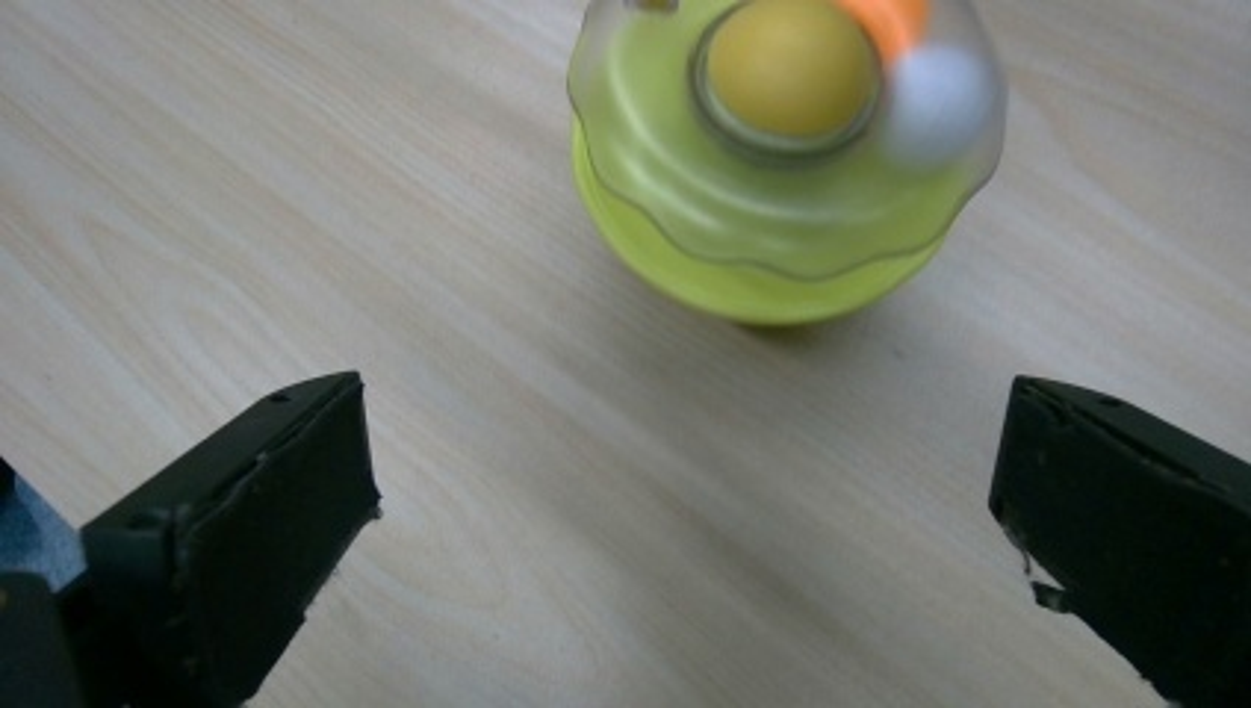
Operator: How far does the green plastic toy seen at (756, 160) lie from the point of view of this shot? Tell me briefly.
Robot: Close to 4.6 inches.
